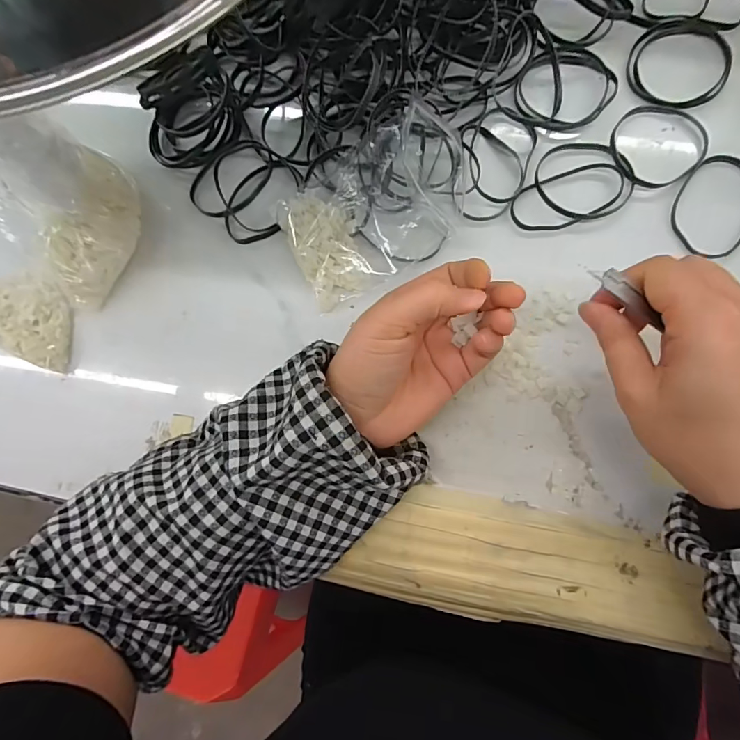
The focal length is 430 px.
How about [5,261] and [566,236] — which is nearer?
[566,236]

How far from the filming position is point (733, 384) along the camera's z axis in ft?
0.536

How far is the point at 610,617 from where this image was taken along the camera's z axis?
0.244 metres

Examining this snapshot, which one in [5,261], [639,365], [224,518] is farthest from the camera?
[5,261]

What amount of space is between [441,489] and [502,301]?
127 millimetres

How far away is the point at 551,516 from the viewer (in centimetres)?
25.8

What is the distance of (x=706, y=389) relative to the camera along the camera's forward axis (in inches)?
6.66

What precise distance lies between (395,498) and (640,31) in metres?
0.353

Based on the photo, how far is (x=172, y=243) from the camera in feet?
1.104

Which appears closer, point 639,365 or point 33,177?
point 639,365

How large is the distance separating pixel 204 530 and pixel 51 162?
23.8 cm

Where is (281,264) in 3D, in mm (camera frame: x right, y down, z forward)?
(-62, -76, 323)

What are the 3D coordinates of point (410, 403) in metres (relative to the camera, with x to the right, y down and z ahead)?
(0.024, 0.019, 0.241)

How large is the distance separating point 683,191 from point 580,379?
144 mm

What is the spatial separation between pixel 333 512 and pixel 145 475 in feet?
0.368

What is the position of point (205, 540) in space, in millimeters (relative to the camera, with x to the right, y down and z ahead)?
(-88, 93, 240)

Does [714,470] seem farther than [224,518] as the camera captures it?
No

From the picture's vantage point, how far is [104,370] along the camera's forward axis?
341 mm

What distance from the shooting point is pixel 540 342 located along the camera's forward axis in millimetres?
277

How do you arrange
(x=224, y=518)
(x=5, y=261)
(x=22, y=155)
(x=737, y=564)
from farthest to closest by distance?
(x=5, y=261) → (x=22, y=155) → (x=224, y=518) → (x=737, y=564)

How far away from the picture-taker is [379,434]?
237 millimetres

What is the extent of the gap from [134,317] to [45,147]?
112 millimetres

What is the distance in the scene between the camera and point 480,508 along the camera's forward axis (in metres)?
0.263
